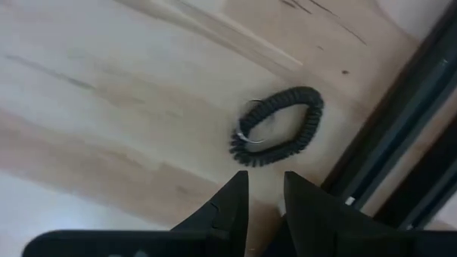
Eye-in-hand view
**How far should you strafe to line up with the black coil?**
2.2 centimeters to the right

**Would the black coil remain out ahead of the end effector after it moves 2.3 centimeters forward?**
Yes

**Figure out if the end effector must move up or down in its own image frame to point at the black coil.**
Up

